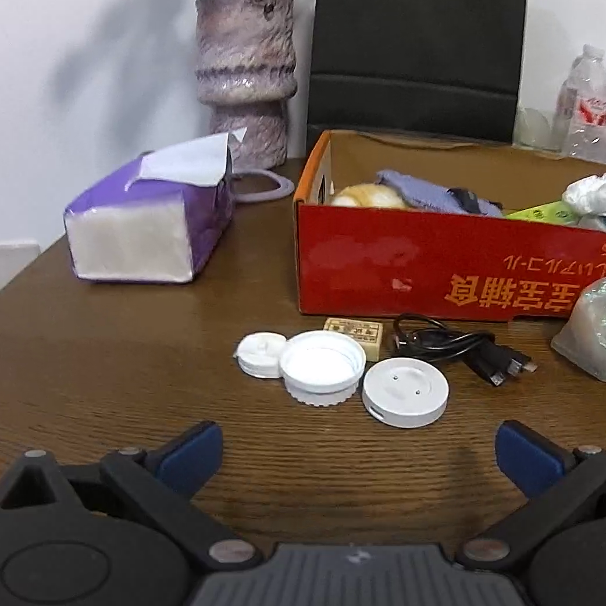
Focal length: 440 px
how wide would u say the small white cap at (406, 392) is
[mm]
I'd estimate 40 mm.
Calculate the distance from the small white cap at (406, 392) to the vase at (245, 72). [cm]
The distance is about 44.2 cm.
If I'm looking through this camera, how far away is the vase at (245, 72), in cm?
About 44.8 cm from the camera.
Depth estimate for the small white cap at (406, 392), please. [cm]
Somewhere near 20.0 cm.
